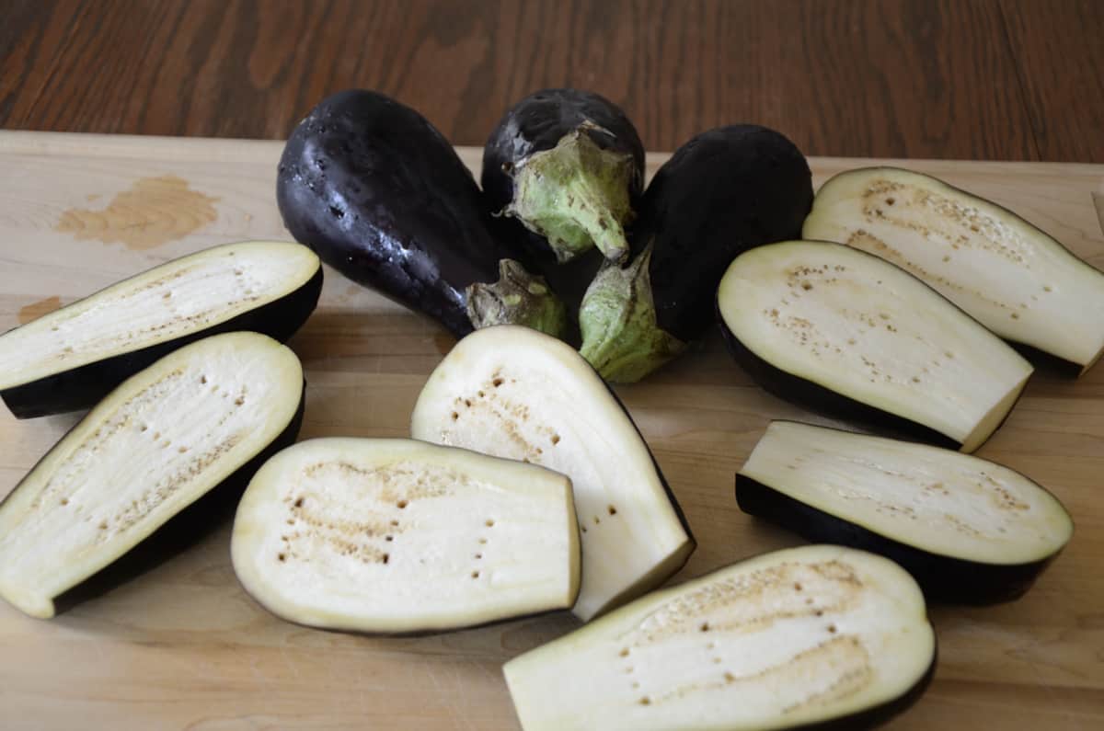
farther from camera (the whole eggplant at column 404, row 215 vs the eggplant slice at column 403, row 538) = whole eggplant
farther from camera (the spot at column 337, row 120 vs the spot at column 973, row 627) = spot at column 337, row 120
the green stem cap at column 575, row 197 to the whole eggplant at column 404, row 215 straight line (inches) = 3.3
